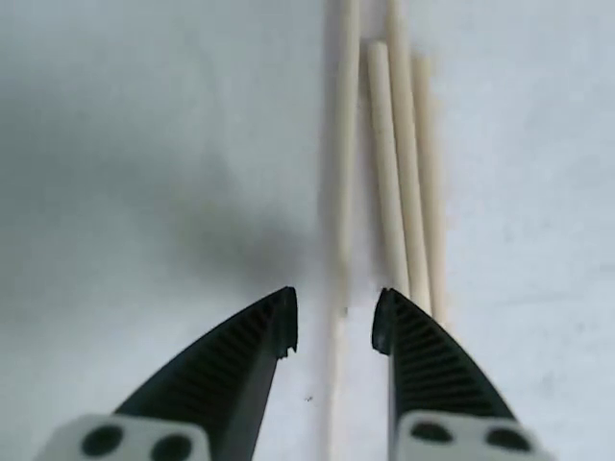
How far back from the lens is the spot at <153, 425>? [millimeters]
It's roughly 77 millimeters from the lens.

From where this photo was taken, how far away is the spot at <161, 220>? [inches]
That's 5.2 inches.

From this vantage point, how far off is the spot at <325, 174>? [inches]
About 5.4 inches from the camera.

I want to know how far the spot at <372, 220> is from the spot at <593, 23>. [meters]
Roughly 0.098 meters in a straight line.

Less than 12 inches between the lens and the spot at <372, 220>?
Yes

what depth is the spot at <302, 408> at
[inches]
I'd say 5.8 inches.

